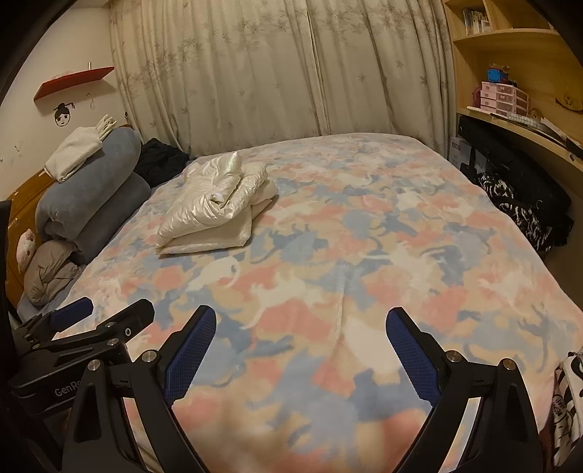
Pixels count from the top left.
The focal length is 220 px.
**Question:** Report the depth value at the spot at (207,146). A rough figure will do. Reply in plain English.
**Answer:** The distance from the camera to the spot at (207,146) is 2.0 meters.

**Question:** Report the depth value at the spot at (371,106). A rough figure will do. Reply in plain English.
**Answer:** The spot at (371,106) appears at a camera distance of 1.6 meters.

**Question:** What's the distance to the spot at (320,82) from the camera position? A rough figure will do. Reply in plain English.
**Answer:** Along the camera's viewing axis, the spot at (320,82) is 1.5 meters out.

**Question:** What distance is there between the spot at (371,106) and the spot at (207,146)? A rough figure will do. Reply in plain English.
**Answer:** Straight-line distance, the spot at (371,106) to the spot at (207,146): 1.6 meters.

